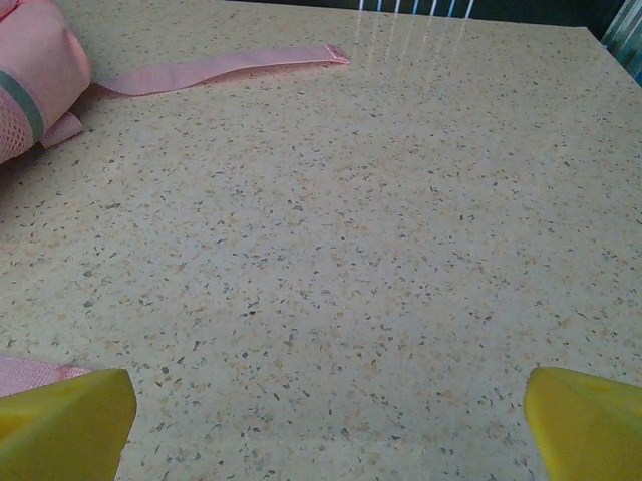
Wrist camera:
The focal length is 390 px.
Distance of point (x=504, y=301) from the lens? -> The camera sees point (x=504, y=301) at a depth of 7.7 in.
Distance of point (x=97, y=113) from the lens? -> The camera sees point (x=97, y=113) at a depth of 10.4 in.
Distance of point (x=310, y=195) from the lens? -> The camera sees point (x=310, y=195) at a depth of 9.0 in.
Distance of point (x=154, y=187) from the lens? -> The camera sees point (x=154, y=187) at a depth of 8.9 in.
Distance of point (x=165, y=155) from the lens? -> The camera sees point (x=165, y=155) at a depth of 9.5 in.
